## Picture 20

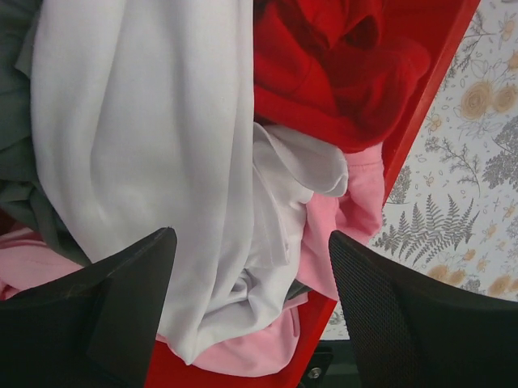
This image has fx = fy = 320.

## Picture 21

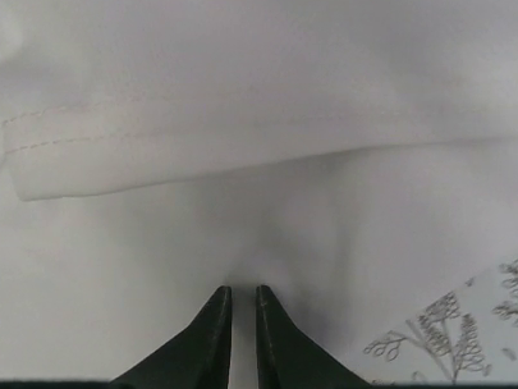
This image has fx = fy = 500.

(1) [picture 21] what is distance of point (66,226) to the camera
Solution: Around 15.0 cm
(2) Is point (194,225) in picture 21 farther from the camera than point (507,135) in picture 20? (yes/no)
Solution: No
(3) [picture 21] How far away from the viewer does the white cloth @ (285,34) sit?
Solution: Around 13.2 cm
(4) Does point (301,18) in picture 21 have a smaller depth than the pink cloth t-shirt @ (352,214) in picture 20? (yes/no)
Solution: Yes
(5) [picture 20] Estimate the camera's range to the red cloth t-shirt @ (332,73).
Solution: Around 16.3 cm
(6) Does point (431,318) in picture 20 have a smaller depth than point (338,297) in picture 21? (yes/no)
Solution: Yes
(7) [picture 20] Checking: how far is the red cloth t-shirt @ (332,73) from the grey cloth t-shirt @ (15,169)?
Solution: Around 17.0 cm
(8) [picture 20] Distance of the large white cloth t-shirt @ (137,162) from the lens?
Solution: Around 16.6 cm
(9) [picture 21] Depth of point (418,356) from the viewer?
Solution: Around 15.0 cm
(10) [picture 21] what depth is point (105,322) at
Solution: Around 15.5 cm
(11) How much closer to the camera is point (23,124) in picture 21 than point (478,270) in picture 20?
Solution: 31.6 cm
